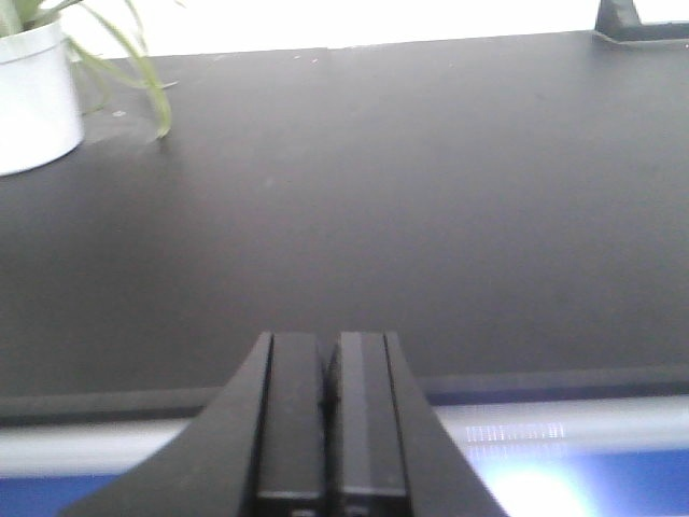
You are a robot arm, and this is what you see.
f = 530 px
The point at (23, 402) nearer to the lens than the point at (603, 77)? (yes/no)
Answer: Yes
Distance of the point at (314, 448) from the lens? Answer in a sentence.
Answer: From where the picture was taken, the point at (314, 448) is about 8.4 cm away.
depth from camera for the point at (559, 131)
Answer in a sentence.
Answer: The distance from the camera to the point at (559, 131) is 54.0 cm.
Tell me how far into the scene the point at (588, 320) sits, measured from the camera. Answer in a sentence.
Answer: The point at (588, 320) has a depth from the camera of 30.7 cm.
Given the point at (631, 249) and the point at (266, 494), return the one closer to the camera. Answer in a sentence.
Answer: Comparing the point at (631, 249) and the point at (266, 494), the smaller distance from the camera belongs to the point at (266, 494).
